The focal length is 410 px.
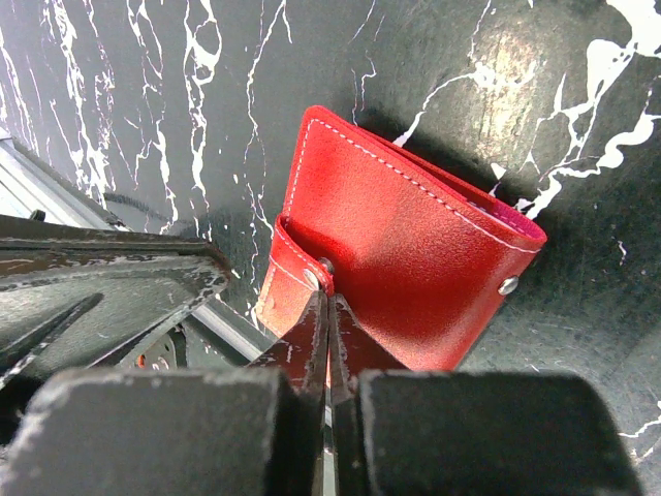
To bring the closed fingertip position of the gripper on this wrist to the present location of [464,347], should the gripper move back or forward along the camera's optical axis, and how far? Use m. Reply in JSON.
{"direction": "back", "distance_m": 0.024}

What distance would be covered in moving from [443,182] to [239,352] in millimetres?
185

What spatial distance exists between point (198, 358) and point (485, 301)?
0.227 metres

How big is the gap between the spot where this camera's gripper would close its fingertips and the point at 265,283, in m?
0.038

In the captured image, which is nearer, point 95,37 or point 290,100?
point 290,100

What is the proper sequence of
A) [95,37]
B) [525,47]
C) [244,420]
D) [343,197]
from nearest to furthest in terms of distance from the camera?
[244,420]
[525,47]
[343,197]
[95,37]

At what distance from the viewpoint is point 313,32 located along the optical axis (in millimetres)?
136

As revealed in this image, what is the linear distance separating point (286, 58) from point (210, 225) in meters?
0.104

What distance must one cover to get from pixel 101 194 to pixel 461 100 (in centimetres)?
28.2

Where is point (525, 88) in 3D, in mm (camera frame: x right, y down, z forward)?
(48, -42, 102)

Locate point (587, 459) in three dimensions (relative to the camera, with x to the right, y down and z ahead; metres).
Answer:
(0.019, 0.016, 0.030)

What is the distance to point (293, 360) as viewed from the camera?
8.6cm

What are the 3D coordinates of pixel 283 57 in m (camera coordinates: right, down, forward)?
(-0.019, -0.072, 0.148)

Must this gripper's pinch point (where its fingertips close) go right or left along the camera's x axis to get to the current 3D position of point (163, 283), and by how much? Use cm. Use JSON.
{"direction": "left", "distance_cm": 4.8}

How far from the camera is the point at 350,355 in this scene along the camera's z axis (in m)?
0.088

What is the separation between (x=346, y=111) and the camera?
13.9 centimetres

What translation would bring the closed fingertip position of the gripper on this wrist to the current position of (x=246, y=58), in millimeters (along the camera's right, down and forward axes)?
(-33, -97, 11)

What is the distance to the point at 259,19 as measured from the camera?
14.9cm

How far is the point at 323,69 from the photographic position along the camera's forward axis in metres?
0.139

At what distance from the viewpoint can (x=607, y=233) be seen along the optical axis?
101 millimetres

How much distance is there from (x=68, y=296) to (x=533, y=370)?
0.452 feet

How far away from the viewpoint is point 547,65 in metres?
0.097

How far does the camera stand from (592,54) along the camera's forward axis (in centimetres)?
9.1

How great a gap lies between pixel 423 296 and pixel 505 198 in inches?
1.44

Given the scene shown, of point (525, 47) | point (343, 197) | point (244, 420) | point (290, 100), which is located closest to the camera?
point (244, 420)

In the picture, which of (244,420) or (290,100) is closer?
(244,420)

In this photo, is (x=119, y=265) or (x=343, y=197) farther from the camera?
(x=343, y=197)
